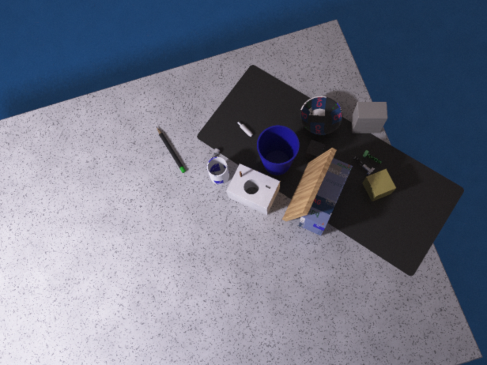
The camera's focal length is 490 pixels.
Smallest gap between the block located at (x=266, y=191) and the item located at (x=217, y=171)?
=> about 1.7 centimeters
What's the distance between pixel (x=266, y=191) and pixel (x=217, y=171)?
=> about 12.7 centimeters
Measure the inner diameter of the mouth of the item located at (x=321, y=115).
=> about 8.4 centimeters
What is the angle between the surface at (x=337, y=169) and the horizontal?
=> about 0°
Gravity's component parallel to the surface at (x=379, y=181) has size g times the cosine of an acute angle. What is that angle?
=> about 90°
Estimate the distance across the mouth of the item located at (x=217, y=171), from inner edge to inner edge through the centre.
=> about 3.7 centimeters
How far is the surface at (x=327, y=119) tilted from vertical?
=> about 89°
